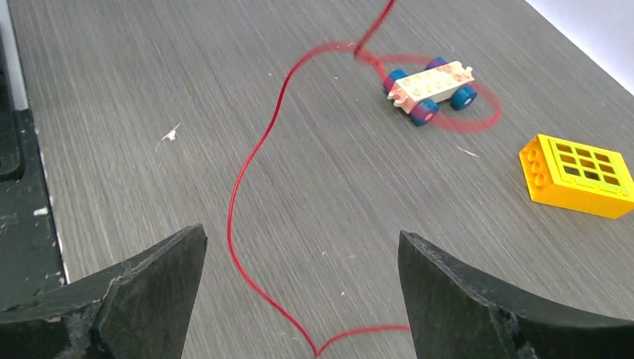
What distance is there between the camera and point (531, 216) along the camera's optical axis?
0.375 metres

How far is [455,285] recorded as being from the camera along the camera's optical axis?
9.3 centimetres

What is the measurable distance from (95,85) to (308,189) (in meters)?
0.216

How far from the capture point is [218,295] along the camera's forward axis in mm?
266

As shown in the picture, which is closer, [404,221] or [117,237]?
[117,237]

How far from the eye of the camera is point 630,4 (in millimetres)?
554

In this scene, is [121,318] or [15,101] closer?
[121,318]

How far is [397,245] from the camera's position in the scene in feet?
1.060

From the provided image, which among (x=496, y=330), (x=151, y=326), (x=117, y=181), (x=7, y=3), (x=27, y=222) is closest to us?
(x=496, y=330)

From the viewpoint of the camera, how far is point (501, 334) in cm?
7.1

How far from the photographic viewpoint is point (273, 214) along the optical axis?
31.4cm

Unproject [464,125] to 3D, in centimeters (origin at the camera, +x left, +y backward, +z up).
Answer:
(-16.1, -43.0, 5.9)

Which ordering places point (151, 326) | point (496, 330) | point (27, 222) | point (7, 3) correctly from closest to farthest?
point (496, 330)
point (151, 326)
point (27, 222)
point (7, 3)

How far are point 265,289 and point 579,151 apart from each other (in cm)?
34.4

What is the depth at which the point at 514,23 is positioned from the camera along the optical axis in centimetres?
59.1

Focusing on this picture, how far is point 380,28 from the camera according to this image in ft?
1.652

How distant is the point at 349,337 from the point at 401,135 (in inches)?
8.32

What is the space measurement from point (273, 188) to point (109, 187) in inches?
5.04

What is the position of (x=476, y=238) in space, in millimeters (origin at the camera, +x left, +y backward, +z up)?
(-142, -346, -52)

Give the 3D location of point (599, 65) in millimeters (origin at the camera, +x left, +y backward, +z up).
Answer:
(-409, -574, 164)

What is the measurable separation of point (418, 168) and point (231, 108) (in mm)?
188

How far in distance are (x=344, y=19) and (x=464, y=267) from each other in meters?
0.453

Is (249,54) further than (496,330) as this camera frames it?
Yes
